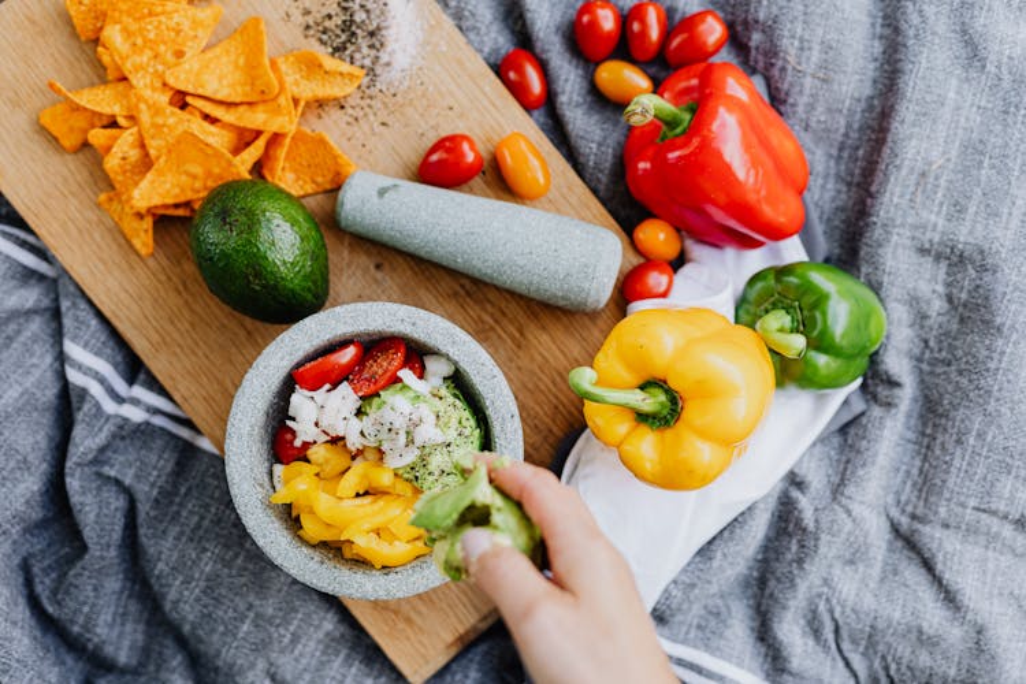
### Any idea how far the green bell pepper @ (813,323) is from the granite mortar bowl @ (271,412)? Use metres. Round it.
0.26

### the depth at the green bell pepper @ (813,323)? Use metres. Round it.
0.71

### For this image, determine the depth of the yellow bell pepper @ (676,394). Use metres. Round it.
0.68

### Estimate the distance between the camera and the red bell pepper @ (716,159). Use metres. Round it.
0.70

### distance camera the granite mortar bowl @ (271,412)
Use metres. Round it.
0.65

